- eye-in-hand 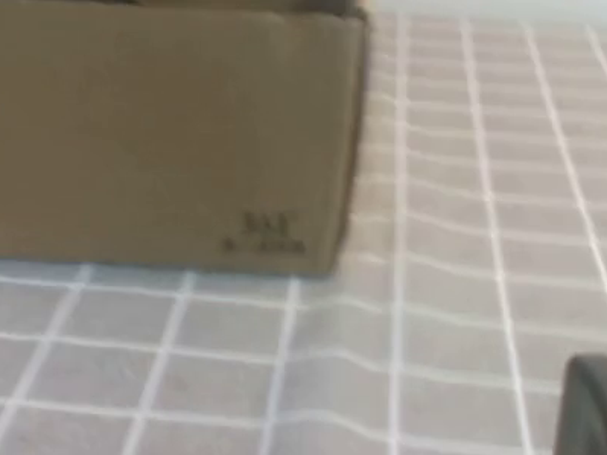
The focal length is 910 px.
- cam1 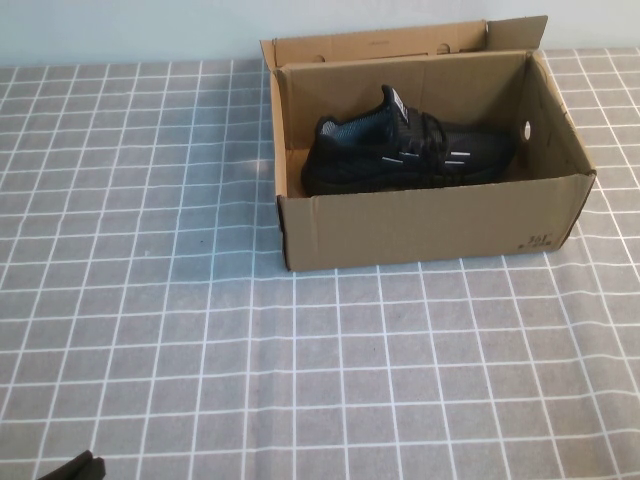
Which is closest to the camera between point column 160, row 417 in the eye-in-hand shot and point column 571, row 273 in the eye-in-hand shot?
point column 160, row 417 in the eye-in-hand shot

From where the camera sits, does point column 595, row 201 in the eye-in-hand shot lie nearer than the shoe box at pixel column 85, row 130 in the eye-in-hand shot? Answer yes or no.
No

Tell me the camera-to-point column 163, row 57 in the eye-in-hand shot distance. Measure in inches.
14.0

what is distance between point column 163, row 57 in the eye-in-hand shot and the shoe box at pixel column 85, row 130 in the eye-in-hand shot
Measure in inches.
1.9

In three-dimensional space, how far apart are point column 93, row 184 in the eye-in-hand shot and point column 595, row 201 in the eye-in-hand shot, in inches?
10.6

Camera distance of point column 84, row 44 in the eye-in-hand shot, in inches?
13.9

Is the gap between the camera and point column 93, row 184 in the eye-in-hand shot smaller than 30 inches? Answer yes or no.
Yes

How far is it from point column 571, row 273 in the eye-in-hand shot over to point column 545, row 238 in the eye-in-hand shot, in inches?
1.2

